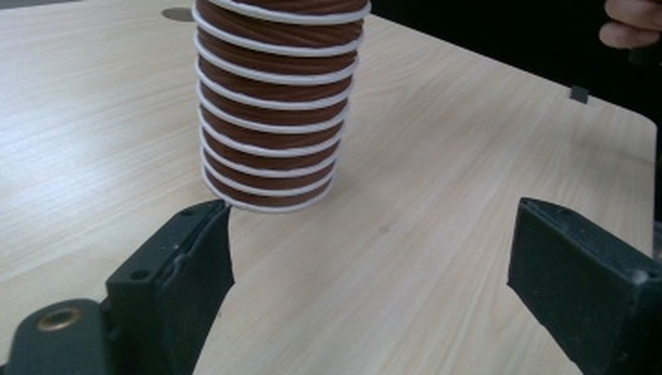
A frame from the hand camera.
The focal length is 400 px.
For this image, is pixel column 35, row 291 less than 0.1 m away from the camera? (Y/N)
N
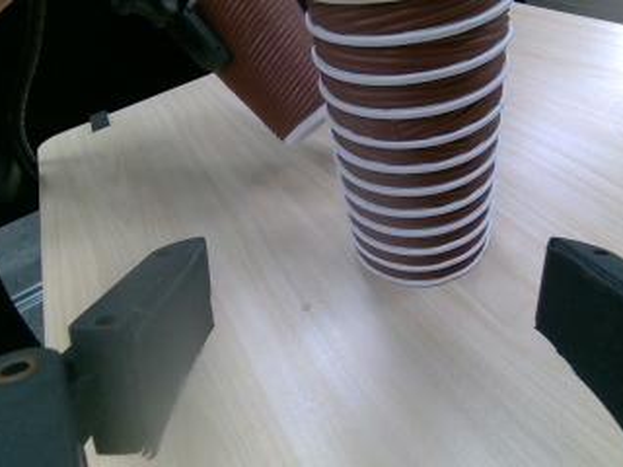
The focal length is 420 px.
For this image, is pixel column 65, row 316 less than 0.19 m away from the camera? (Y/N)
N
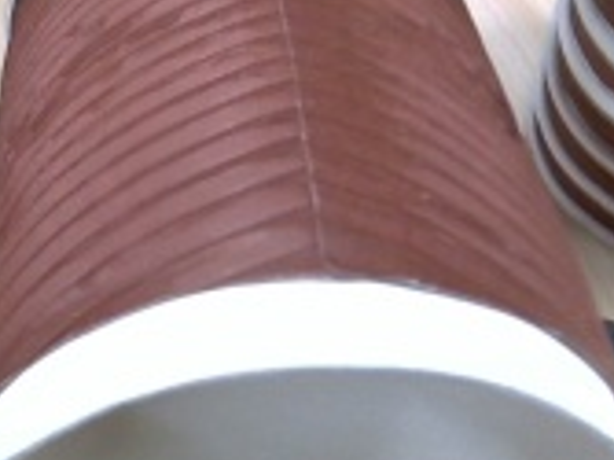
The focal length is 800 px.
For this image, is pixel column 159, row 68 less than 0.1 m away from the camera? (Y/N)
Y
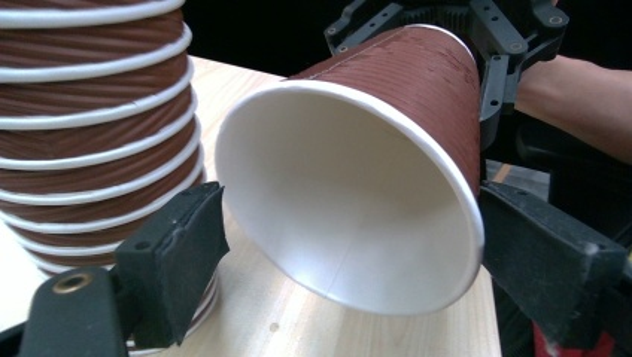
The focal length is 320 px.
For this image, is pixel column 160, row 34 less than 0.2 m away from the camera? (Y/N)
Y
